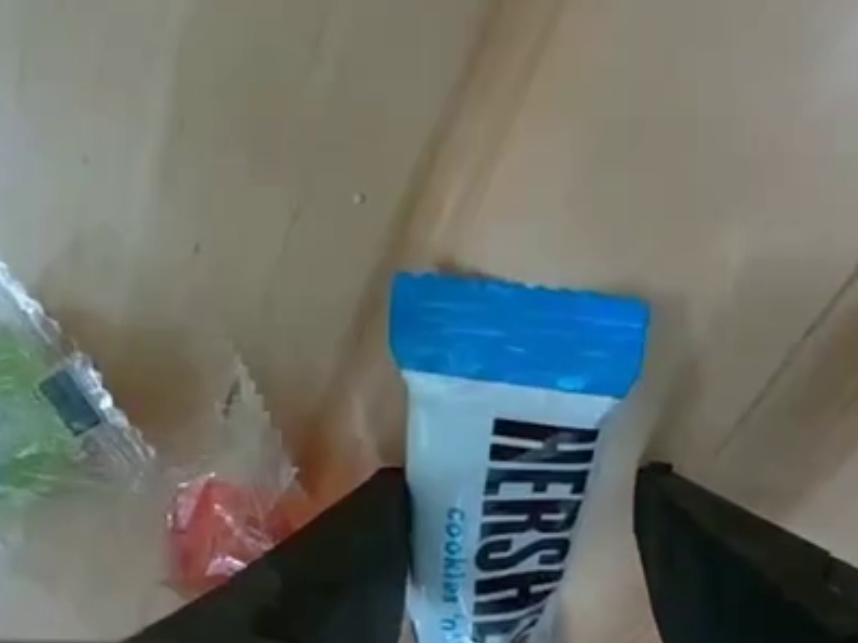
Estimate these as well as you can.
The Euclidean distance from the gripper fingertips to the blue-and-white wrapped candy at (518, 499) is 0.8 centimeters.
